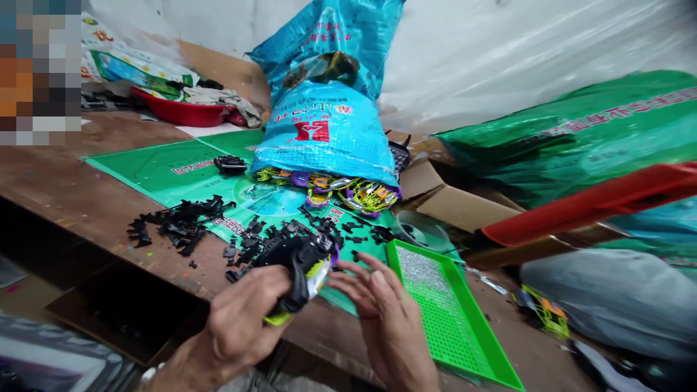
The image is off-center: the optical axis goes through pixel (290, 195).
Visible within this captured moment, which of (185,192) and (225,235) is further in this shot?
(185,192)

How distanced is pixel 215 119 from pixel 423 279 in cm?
100.3

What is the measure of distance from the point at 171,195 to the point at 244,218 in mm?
185

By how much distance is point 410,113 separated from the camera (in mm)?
600

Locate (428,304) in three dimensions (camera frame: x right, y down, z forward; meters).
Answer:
(0.262, 0.273, 0.322)

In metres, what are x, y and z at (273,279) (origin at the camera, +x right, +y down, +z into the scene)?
(-0.016, 0.106, 0.163)

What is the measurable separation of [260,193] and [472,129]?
0.635 metres

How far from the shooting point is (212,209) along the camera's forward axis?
35.7 cm

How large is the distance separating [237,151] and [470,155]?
0.766 metres

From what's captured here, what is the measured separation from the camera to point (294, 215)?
43.4 cm

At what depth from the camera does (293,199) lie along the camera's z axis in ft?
1.606

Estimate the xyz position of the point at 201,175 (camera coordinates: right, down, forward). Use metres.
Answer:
(-0.248, -0.074, 0.476)

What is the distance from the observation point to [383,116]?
0.657 metres

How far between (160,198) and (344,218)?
0.458 metres

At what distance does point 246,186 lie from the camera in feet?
1.594

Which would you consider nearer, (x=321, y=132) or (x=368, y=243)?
(x=368, y=243)

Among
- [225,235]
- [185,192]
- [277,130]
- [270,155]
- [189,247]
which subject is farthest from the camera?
[277,130]

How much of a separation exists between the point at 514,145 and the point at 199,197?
812 millimetres

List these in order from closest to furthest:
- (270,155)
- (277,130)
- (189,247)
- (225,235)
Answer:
(189,247)
(225,235)
(270,155)
(277,130)

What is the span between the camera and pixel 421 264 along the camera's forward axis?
1.300ft

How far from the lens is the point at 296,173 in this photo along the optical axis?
0.474 metres

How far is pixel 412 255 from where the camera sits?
1.349 ft

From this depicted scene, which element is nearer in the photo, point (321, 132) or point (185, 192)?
point (185, 192)
